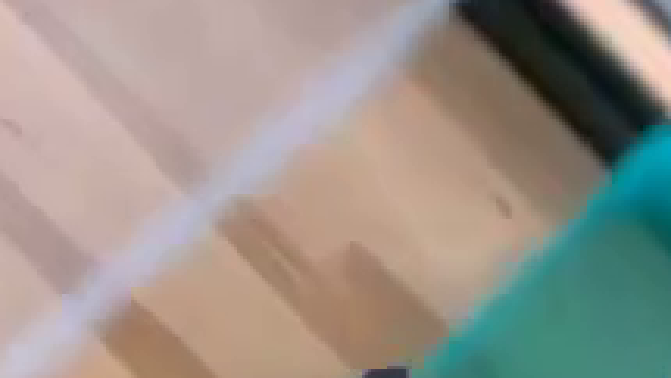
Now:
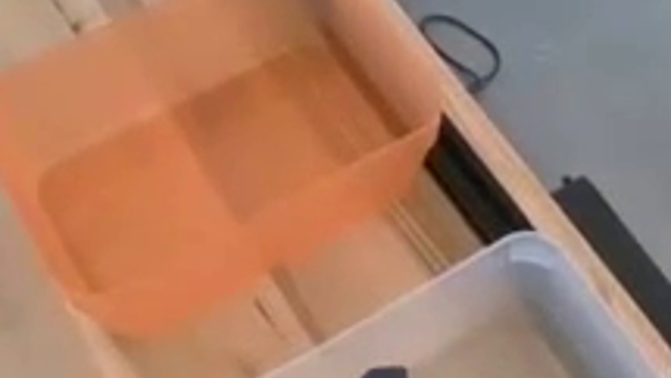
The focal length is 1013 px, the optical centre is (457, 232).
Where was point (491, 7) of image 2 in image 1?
out of view
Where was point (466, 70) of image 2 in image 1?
out of view
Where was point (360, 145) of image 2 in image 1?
out of view
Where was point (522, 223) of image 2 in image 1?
out of view
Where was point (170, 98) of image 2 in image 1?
out of view
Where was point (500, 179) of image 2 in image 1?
out of view
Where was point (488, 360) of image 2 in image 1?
out of view
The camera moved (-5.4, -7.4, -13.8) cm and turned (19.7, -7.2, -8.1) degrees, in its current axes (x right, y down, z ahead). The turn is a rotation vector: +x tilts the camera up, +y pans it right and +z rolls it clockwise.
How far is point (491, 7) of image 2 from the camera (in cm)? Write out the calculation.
Match in image 1: out of view, so can't triangulate
Estimated depth ~ 169.0 cm
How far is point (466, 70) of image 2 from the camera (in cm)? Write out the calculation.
Match in image 1: out of view, so can't triangulate
Estimated depth ~ 162.3 cm
